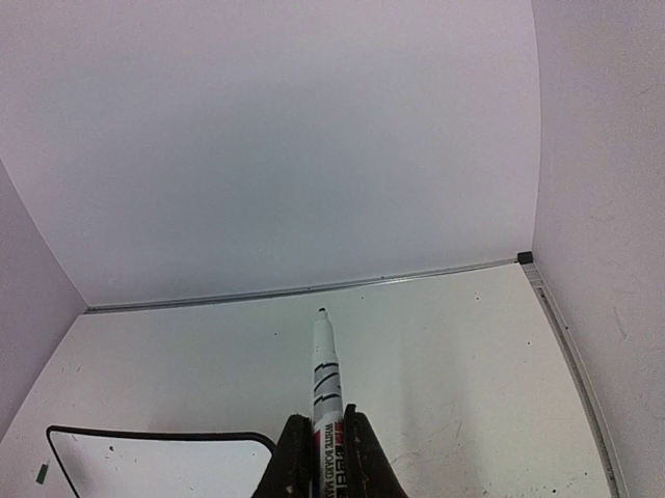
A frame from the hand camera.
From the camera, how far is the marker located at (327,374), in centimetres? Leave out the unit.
10.7
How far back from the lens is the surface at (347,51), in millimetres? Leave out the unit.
462
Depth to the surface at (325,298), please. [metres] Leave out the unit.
0.674
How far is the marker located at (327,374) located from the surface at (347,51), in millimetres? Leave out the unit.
482
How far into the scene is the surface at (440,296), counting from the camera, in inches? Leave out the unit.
23.8
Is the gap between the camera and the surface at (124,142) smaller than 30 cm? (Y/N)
N.
